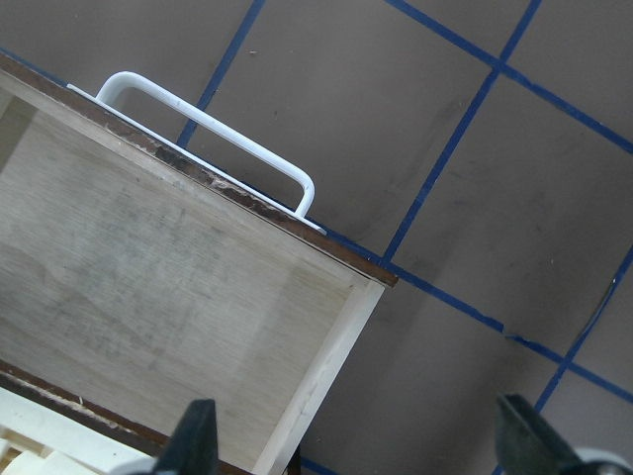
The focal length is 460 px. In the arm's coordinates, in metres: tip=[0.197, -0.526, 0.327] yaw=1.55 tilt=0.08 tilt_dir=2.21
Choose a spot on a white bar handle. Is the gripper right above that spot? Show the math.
White bar handle: at (126, 79)
Going straight down, the gripper lands at: (318, 297)
Offset right in the picture ≈ -0.130 m
Offset up in the picture ≈ 0.161 m
Picture right, in the arm's axes = (cos(yaw), sin(yaw)) = (cos(1.55), sin(1.55)) = (0.021, 1.000)
Picture up, in the arm's axes = (-sin(yaw), cos(yaw)) = (-1.000, 0.021)
Move = offset right × picture right + offset up × picture up = -0.130 × (0.021, 1.000) + 0.161 × (-1.000, 0.021) = (-0.164, -0.127) m
Goal = tip + move = (0.197, -0.526) + (-0.164, -0.127) = (0.033, -0.653) m
Distance to move = √((-0.164)² + (-0.127)²) = 0.207 m
Lined up (within 0.02 m)? 0.207 ≥ 0.02, so no
